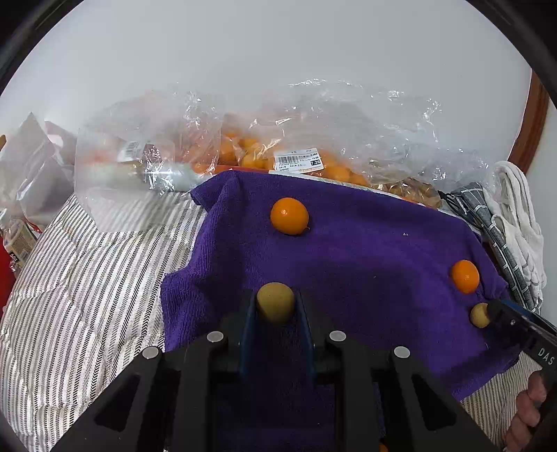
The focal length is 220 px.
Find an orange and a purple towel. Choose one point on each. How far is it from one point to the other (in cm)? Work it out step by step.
Orange: at (289, 214), depth ≈ 17.6 cm
Purple towel: at (374, 259), depth ≈ 18.5 cm
Difference in the image plane ≈ 9.0 cm
Depth difference = 18.5 − 17.6 = 0.9 cm
Straight-line distance = √(difference in the image plane² + depth difference²) = √(9.0² + 0.9²) = 9.0 cm
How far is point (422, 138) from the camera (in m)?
0.244
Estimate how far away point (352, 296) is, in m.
0.154
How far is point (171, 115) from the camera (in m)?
0.207
